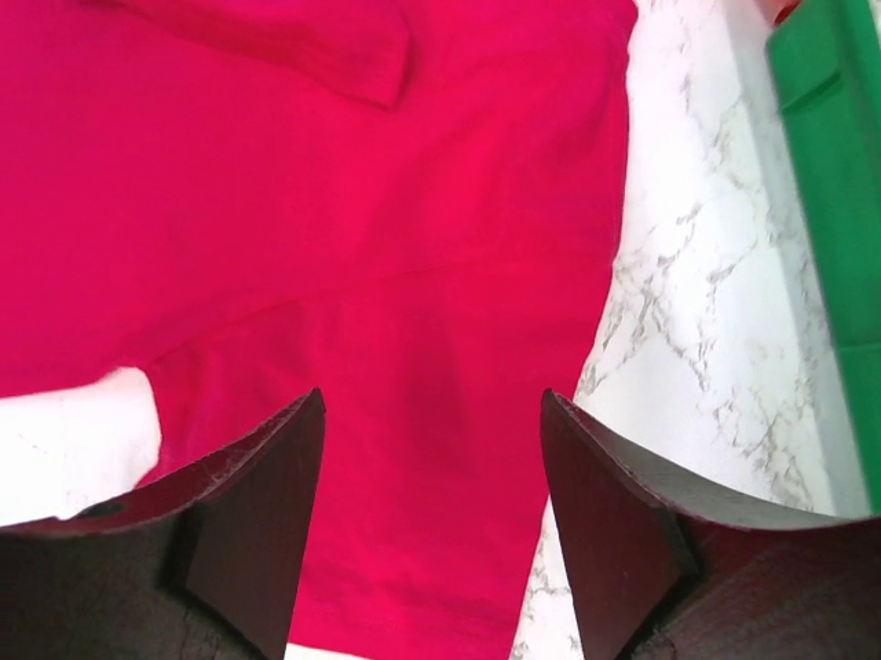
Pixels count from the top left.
**If this picture were projected onto a screen, which side would the green tray @ (823, 54) be on for the audience in front: right or left?**
right

**Seen through the back of a slide of this image, which side holds the green tray @ (823, 54), right or left?**
left

